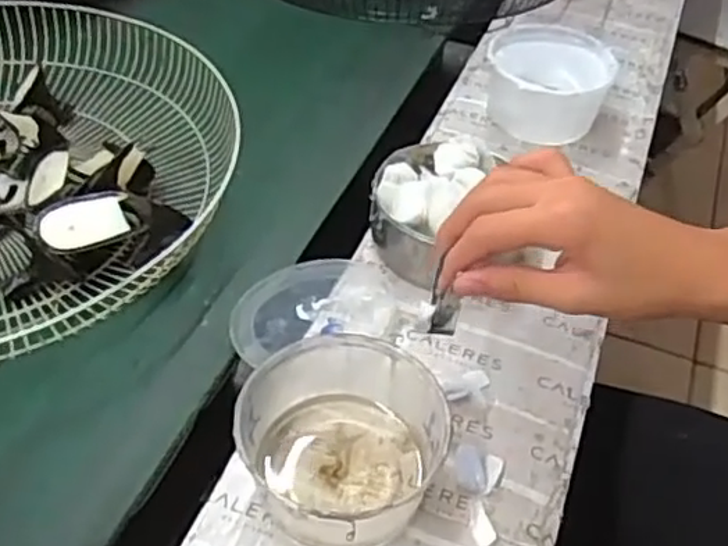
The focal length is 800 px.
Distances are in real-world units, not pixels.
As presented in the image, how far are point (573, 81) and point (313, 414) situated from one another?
0.40m

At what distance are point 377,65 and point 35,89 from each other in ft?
1.10

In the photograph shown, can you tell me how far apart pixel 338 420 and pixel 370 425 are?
21 millimetres

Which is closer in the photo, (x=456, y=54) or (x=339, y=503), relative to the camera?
(x=339, y=503)

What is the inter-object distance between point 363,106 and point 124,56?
0.781ft

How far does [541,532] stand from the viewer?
473mm

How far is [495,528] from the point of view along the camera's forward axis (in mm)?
467

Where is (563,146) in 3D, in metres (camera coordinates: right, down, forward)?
(0.187, -0.119, 0.748)

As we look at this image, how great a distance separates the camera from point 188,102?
2.393 feet

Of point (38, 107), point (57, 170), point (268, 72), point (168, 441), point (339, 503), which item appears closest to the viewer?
point (339, 503)

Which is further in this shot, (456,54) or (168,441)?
(456,54)

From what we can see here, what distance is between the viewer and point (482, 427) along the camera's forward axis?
51.8cm

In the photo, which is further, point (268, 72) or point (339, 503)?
point (268, 72)

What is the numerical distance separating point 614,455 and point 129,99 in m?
0.55

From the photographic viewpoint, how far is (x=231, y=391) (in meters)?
0.57

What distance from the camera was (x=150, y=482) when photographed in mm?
502

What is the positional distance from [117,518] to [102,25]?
49.7 cm

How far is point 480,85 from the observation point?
2.679 feet

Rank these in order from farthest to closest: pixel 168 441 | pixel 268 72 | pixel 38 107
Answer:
1. pixel 268 72
2. pixel 38 107
3. pixel 168 441

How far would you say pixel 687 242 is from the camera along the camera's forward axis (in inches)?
16.12

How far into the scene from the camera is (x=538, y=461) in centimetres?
50.6

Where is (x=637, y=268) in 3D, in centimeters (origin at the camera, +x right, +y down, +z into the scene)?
(13.8, -0.2, 40.4)

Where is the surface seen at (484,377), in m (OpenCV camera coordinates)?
(0.082, 0.071, 0.546)
